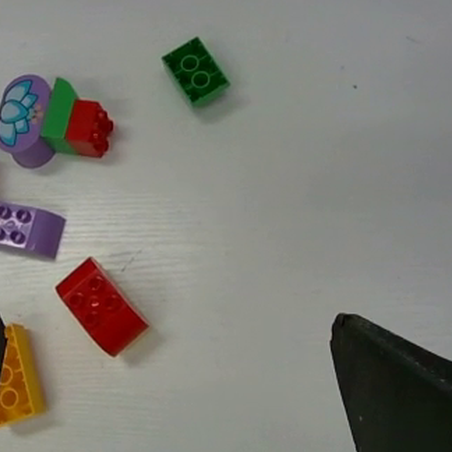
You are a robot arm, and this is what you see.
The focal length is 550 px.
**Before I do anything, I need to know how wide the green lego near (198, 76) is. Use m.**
0.030 m

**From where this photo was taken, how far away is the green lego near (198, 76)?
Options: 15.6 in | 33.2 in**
15.6 in

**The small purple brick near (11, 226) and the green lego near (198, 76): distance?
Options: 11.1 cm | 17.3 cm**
17.3 cm

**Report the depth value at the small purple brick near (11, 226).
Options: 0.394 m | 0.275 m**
0.394 m

